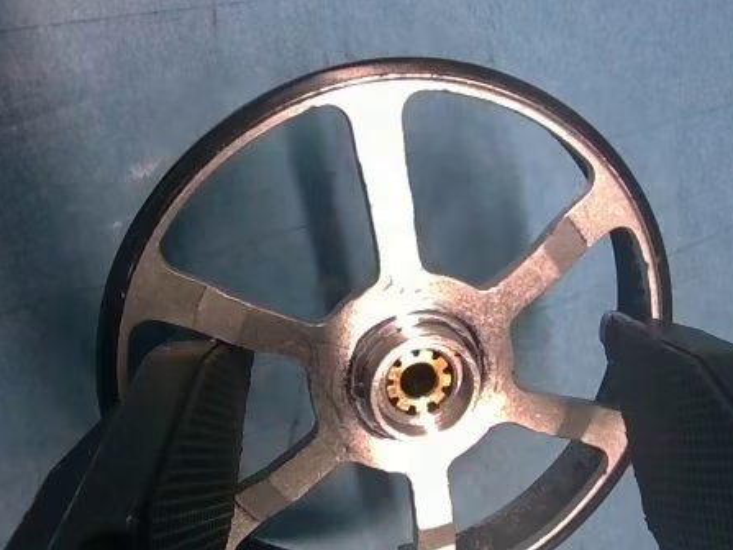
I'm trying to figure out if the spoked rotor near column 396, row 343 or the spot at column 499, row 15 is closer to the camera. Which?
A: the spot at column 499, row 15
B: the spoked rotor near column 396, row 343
B
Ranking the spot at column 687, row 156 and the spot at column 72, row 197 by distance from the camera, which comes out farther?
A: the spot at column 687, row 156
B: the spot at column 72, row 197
A
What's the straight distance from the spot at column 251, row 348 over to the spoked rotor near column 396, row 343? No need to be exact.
2 centimeters.
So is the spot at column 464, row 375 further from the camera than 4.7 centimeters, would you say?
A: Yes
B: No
A
